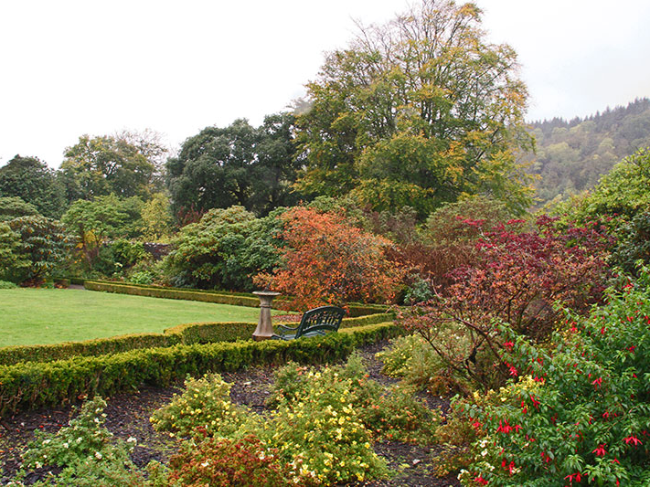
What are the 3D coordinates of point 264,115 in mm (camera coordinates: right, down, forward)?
(-3729, -7904, 29286)

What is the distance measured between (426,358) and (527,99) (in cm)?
2103

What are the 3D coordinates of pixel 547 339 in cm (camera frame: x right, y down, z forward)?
(254, 110, 544)

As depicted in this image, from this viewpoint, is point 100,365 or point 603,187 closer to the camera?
point 100,365

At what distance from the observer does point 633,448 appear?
2.34m

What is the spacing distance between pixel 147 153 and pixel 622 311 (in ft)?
151

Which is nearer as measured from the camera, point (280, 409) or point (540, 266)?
point (280, 409)

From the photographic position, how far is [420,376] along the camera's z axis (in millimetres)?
6113

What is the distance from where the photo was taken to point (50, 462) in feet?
10.6

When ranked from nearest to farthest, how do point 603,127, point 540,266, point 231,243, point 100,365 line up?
1. point 100,365
2. point 540,266
3. point 231,243
4. point 603,127

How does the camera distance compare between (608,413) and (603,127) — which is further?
(603,127)

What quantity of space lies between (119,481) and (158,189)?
4313 cm

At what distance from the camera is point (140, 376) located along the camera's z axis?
5451mm

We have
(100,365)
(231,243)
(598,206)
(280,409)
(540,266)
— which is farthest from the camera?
(231,243)

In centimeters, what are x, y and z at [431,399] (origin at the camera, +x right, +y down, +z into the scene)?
(126, 184, 560)

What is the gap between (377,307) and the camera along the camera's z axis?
1200 cm

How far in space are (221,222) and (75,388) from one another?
1500cm

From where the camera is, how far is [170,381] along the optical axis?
5858mm

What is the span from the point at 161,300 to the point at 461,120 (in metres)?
16.3

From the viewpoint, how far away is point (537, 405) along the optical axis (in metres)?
2.54

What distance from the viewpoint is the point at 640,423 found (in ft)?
7.31

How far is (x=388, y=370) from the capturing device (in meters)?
6.91

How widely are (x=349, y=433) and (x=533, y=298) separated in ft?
8.56
